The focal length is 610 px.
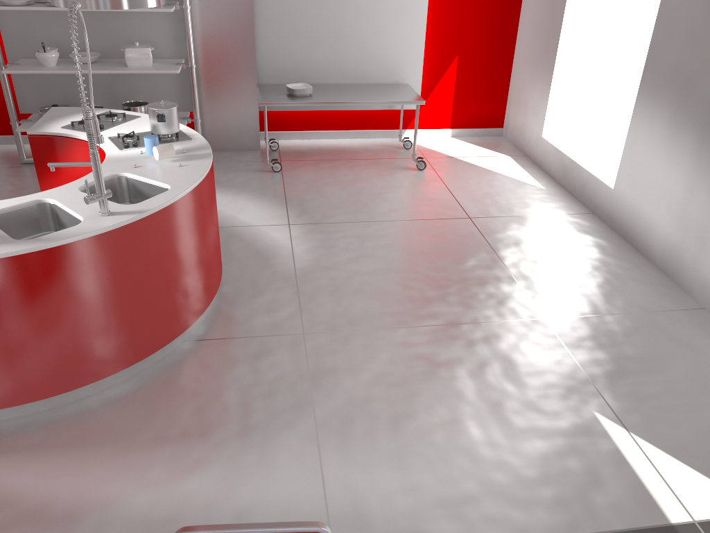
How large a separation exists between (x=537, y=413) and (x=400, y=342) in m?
0.87

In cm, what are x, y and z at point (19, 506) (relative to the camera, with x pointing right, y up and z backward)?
(-137, -98, -250)

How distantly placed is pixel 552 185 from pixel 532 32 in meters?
1.69

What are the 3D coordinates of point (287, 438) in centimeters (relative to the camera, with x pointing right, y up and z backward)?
(-32, -81, -288)

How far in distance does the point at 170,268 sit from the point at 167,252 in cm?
10

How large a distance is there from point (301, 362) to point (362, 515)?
104 cm

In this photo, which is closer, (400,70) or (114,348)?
(114,348)

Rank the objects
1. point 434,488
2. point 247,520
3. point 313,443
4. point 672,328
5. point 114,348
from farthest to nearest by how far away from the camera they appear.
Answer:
point 672,328
point 114,348
point 313,443
point 434,488
point 247,520

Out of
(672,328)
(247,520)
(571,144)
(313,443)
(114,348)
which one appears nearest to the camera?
(247,520)

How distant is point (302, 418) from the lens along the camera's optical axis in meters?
3.00

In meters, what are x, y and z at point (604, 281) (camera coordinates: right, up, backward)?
(1.73, -0.10, -4.26)

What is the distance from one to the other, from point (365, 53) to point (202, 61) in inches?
63.4

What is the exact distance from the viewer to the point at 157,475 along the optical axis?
2665 millimetres

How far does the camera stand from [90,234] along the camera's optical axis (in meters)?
2.74

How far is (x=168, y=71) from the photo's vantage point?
17.9 feet

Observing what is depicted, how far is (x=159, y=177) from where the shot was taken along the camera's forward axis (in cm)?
334

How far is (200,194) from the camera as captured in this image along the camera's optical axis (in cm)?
336

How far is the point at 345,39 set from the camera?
20.1 ft

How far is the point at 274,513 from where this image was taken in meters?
2.51

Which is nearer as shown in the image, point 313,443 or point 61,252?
point 61,252

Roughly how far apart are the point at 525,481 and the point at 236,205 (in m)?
3.38

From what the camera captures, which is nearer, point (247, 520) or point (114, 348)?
point (247, 520)

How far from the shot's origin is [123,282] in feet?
9.67
